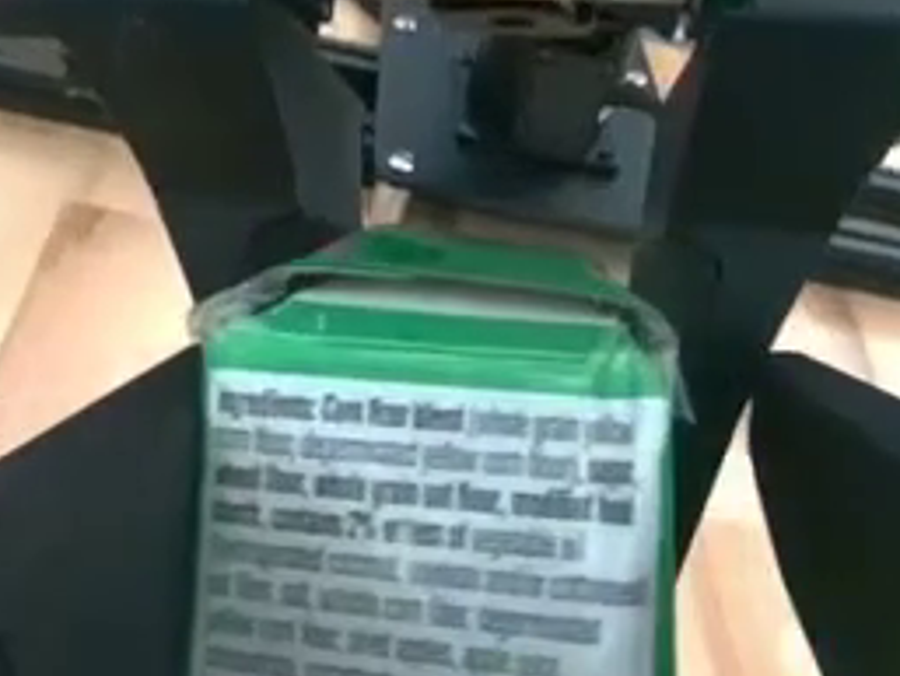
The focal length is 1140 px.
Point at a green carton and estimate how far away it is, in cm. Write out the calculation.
Location: (435, 492)
Endpoints: (201, 523), (670, 531)
Span in the image = sqrt((670 - 201)**2 + (531 - 523)**2) = 469 px
True span ~ 3.7 cm
Depth = focal length * true span / span in the image = 1140 * 3.7 / 469 = 9.0 cm
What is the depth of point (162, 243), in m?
0.378
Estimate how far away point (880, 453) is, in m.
0.084
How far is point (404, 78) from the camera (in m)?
0.452
